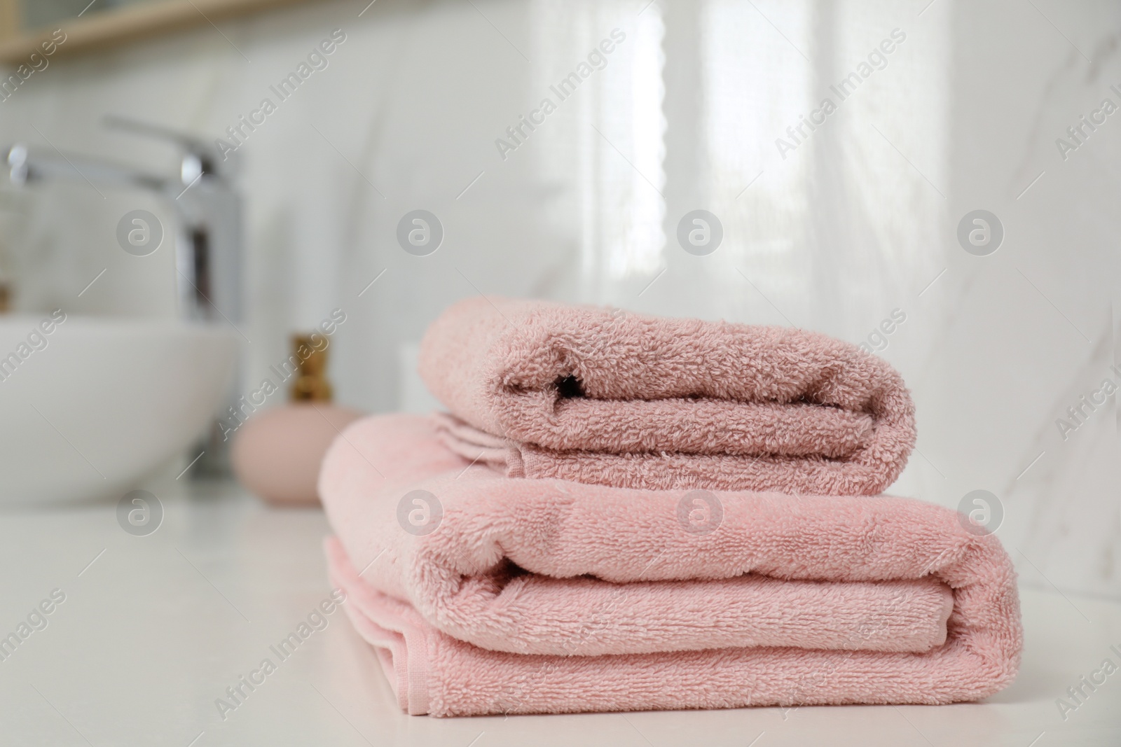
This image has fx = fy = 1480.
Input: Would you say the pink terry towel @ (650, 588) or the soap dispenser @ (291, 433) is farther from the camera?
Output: The soap dispenser
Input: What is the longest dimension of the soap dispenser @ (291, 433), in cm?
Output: 12.9 centimetres
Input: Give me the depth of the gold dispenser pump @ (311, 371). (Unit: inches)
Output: 44.7 inches
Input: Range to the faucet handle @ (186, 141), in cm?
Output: 119.0 centimetres
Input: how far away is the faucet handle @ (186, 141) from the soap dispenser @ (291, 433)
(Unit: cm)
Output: 27.1 centimetres
